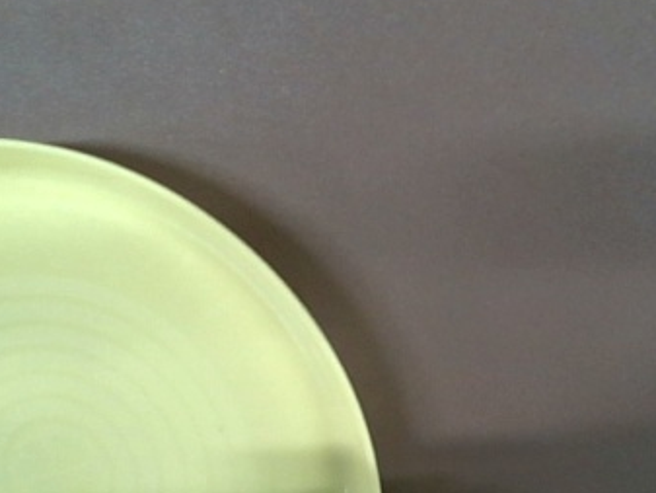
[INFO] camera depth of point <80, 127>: 191 mm
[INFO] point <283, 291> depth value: 178 mm
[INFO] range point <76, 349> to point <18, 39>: 78 mm
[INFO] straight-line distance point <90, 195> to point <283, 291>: 53 mm
